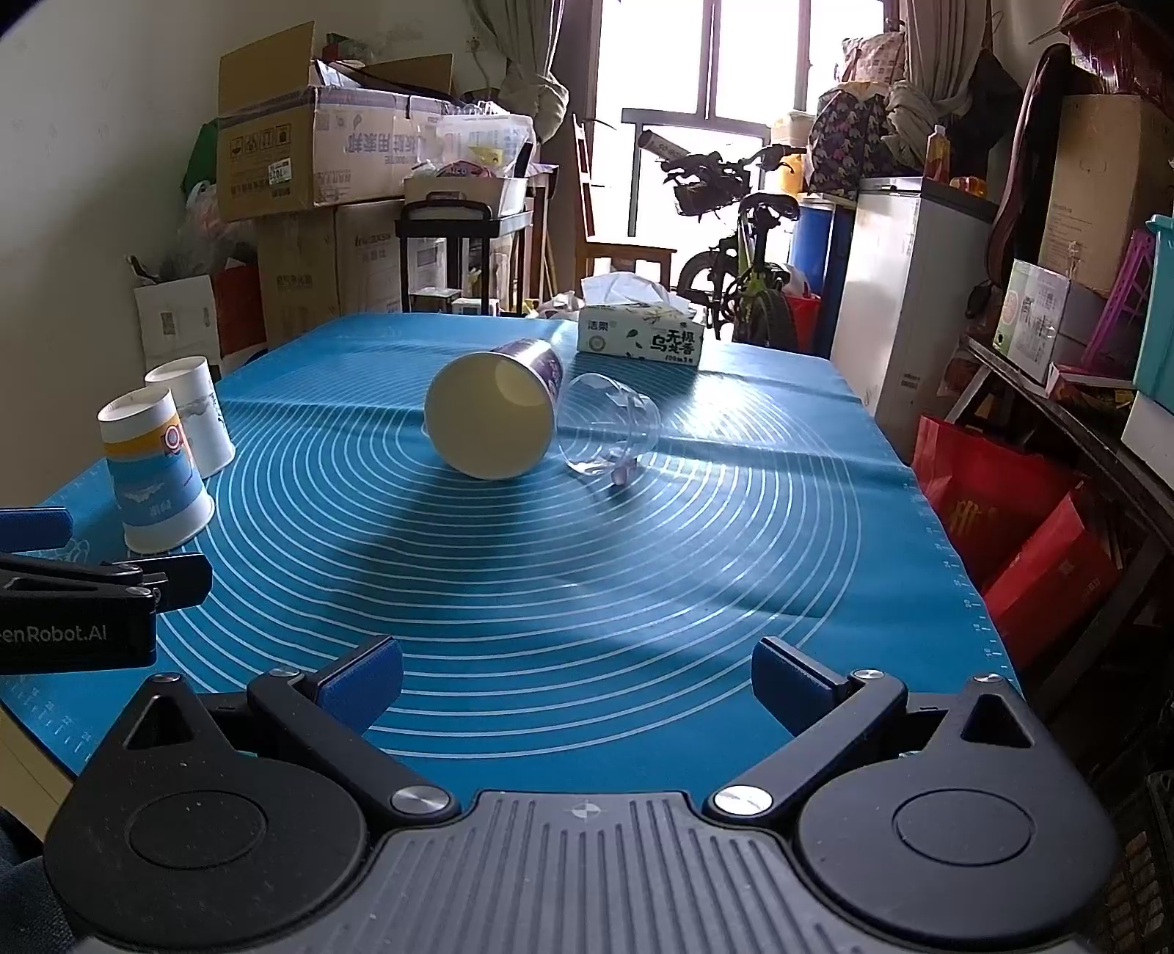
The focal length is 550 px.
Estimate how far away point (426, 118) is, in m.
0.89
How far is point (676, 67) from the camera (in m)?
2.18
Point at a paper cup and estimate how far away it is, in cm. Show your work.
Pixel: (491, 402)
Edge pixels: (481, 352), (516, 475)
Apparent span = √((516 - 481)² + (475 - 352)²) = 128 px
True span ≈ 7.7 cm
Distance = focal length × true span / apparent span = 550 × 7.7 / 128 = 33.1 cm
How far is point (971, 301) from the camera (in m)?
1.06
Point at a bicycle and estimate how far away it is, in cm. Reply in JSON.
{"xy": [727, 187], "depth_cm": 133.1}
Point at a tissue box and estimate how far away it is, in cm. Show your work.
Pixel: (650, 332)
Edge pixels: (578, 323), (702, 339)
Apparent span = √((702 - 578)² + (339 - 323)²) = 125 px
True span ≈ 12.8 cm
Distance = focal length × true span / apparent span = 550 × 12.8 / 125 = 56.3 cm
